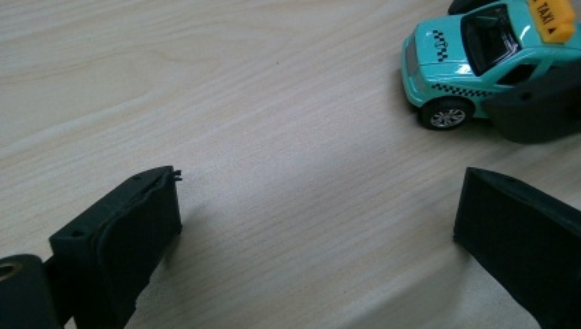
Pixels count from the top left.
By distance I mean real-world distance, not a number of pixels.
Prompt: The point at (393,172) and the point at (104,82): distance?
Response: 12.5 centimetres.

Prompt: Judge whether the point at (393,172) lies more than 4.9 centimetres away from the camera. (yes/no)
Response: Yes.

Prompt: Give me the depth of the point at (354,99).
Response: 12.2 centimetres.

Prompt: Identify the one closer to the camera: the point at (108,63) or the point at (219,280).
Response: The point at (219,280).

Prompt: Quick one: depth of the point at (355,76)?
Response: 12.8 centimetres.

Prompt: Is the point at (104,82) in excess of 7 centimetres from the lens? (yes/no)
Response: Yes.

